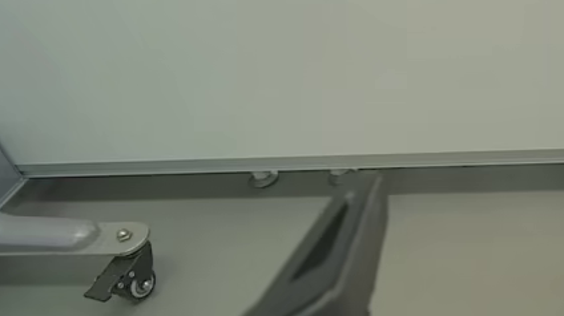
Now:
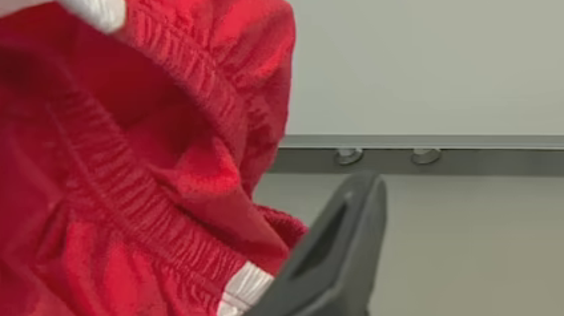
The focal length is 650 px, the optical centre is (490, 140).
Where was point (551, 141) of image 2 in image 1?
[466, 157]
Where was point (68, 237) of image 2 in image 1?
moved
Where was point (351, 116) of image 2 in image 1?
[264, 138]
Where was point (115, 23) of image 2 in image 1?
moved
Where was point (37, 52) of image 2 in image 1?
moved
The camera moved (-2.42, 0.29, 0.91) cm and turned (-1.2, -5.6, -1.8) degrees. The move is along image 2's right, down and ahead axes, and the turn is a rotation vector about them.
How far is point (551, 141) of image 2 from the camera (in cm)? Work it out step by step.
Match in image 1: (466, 157)
Lens distortion: small
Without the rotation = (466, 157) rotated by (1.2, 5.6, 1.8) degrees = (529, 144)
Parallax in x = 529 - 551 = -22 px
Pixels from centre = 529 - 490 = 39 px
Depth = (focal length * move right - pixels from centre * move ahead) / parallax = (650 * (-2.42) - 39 * 0.91) / (-22) = (-1573 - 35.49) / (-22) = -1608.49 / (-22) = 73.1 cm
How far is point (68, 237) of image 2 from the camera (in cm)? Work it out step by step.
Match in image 1: it moved, so can't triangulate
Depth ≈ 18.5 cm
